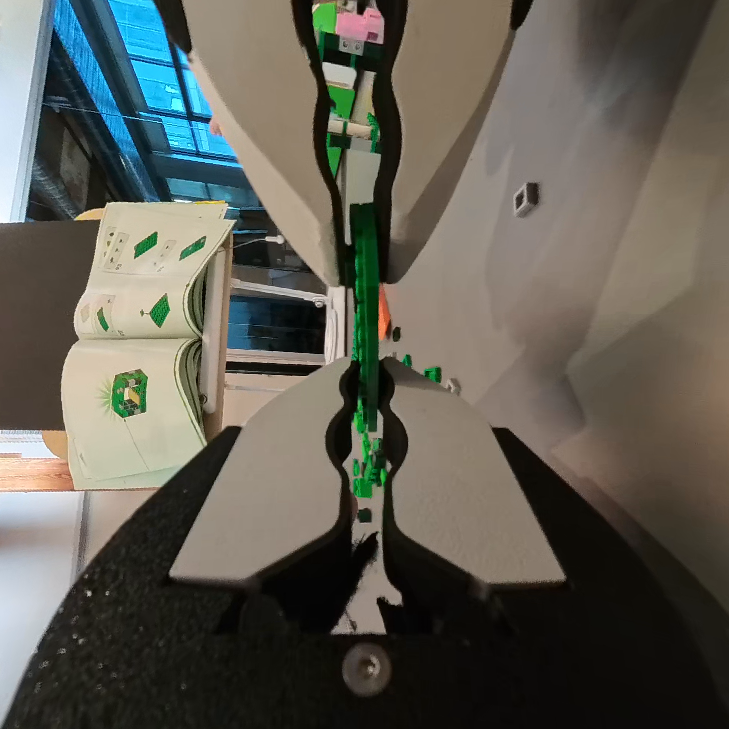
The white desk near (558, 170) — depth? Tell me briefly.
12.6 centimetres or so.
Estimate how far from the lens pixel (598, 20) is. Tell me briefly.
Estimated at 11.5 centimetres.
Find the depth of pixel (627, 439). Answer in a sentence.
Pixel (627, 439) sits about 9.3 centimetres away.
Estimate depth: pixel (528, 45). Tell me briefly.
Maybe 14.8 centimetres.
Which of pixel (295, 235) and pixel (20, 251) is at the front, depth-wise? Tell me briefly.
Pixel (295, 235), I think.
